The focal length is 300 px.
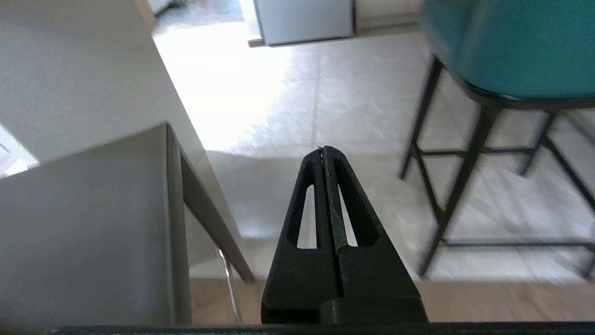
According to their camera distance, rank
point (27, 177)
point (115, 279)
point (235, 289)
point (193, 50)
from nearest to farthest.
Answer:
point (115, 279), point (27, 177), point (235, 289), point (193, 50)

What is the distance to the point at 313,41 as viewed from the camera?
206.6cm

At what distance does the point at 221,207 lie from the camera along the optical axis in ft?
3.62

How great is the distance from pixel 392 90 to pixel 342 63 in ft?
1.37

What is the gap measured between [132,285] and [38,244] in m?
0.15

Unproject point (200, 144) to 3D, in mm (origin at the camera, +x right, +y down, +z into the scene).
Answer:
(-436, -110, 1330)

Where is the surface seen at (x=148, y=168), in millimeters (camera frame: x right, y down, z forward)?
(-201, -2, 399)

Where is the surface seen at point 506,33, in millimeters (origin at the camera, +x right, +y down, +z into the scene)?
(270, -177, 386)

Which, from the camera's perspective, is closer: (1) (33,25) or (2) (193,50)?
(1) (33,25)

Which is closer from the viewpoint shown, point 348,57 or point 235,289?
point 235,289

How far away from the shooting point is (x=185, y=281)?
298mm

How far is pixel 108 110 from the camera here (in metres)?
0.82

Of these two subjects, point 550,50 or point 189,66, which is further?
point 189,66

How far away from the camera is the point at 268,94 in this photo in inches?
64.64

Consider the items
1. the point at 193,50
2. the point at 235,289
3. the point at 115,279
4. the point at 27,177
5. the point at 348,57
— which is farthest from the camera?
the point at 193,50

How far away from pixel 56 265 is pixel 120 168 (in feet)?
0.48

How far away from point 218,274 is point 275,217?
0.840ft

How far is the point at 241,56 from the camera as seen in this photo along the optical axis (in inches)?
80.78

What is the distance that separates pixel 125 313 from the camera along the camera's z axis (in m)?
0.25

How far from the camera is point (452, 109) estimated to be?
133.8 centimetres

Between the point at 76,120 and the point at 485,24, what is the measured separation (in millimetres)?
855

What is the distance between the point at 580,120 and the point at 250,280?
1.32 metres

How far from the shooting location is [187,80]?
1.91m
